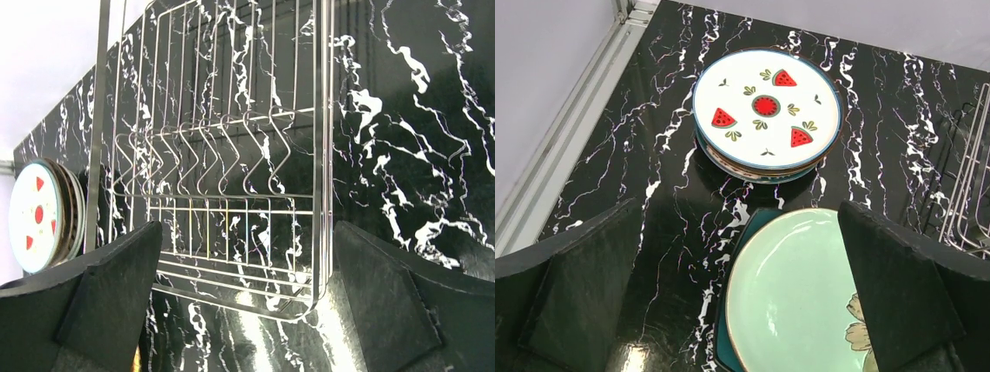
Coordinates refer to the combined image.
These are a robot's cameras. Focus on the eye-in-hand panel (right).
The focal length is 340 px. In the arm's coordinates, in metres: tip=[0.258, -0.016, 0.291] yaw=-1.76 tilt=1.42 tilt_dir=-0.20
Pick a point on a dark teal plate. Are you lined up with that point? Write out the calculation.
Dark teal plate: at (723, 345)
Where the gripper would land if lowered straight down: (717, 303)
Offset right in the image ≈ 0.008 m
Offset up in the image ≈ -0.039 m
Image right, in the arm's axes = (cos(yaw), sin(yaw)) = (cos(-1.76), sin(-1.76)) = (-0.188, -0.982)
Image up, in the arm's axes = (-sin(yaw), cos(yaw)) = (0.982, -0.188)
Move = offset right × image right + offset up × image up = 0.008 × (-0.188, -0.982) + (-0.039) × (0.982, -0.188) = (-0.040, -0.001) m
Goal = tip + move = (0.258, -0.016) + (-0.040, -0.001) = (0.218, -0.017) m
Distance to move = √((-0.040)² + (-0.001)²) = 0.040 m
Lined up (within 0.02 m)? 0.040 ≥ 0.02, so no
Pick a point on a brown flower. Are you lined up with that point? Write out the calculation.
Brown flower: at (858, 335)
Where the gripper would land if lowered straight down: (717, 303)
Offset right in the image ≈ 0.145 m
Offset up in the image ≈ -0.028 m
Image right, in the arm's axes = (cos(yaw), sin(yaw)) = (cos(-1.76), sin(-1.76)) = (-0.188, -0.982)
Image up, in the arm's axes = (-sin(yaw), cos(yaw)) = (0.982, -0.188)
Move = offset right × image right + offset up × image up = 0.145 × (-0.188, -0.982) + (-0.028) × (0.982, -0.188) = (-0.055, -0.137) m
Goal = tip + move = (0.258, -0.016) + (-0.055, -0.137) = (0.203, -0.153) m
Distance to move = √((-0.055)² + (-0.137)²) = 0.148 m
Lined up (within 0.02 m)? 0.148 ≥ 0.02, so no
